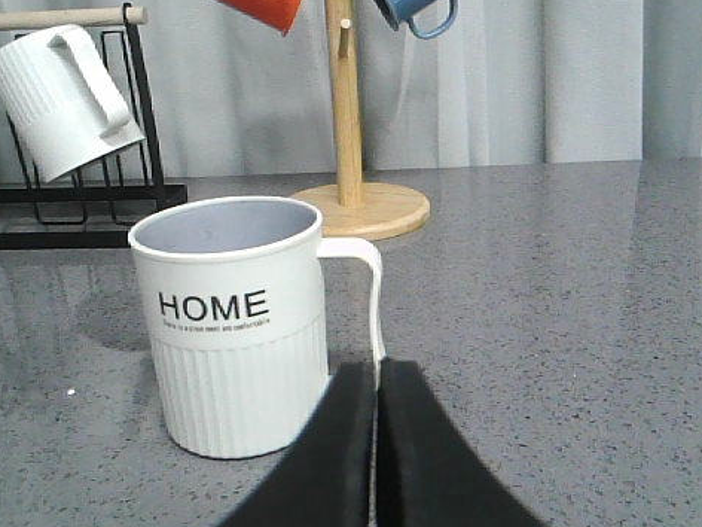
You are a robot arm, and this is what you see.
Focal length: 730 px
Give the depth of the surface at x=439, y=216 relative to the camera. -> 0.606 m
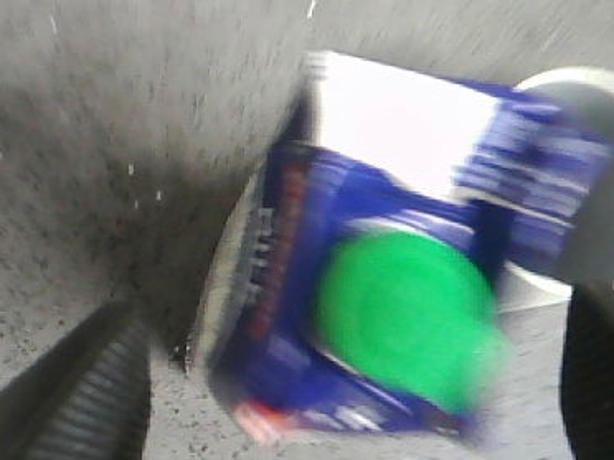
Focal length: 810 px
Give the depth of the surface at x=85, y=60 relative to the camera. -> 0.383 m
